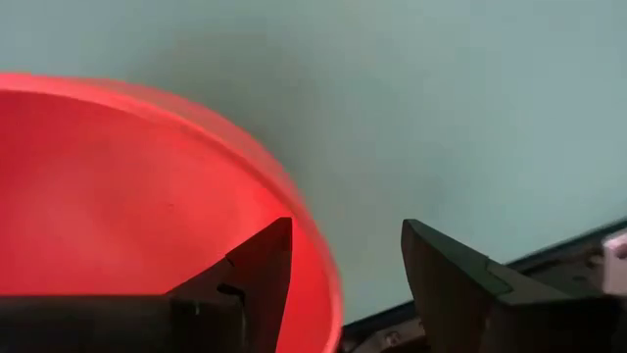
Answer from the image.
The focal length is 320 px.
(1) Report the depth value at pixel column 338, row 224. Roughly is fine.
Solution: That's 159 mm.
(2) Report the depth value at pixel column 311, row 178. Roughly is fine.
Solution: That's 153 mm.
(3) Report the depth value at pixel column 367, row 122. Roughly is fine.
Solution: That's 143 mm.
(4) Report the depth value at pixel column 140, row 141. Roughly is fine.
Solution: That's 126 mm.
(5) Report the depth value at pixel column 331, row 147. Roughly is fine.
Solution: That's 148 mm.
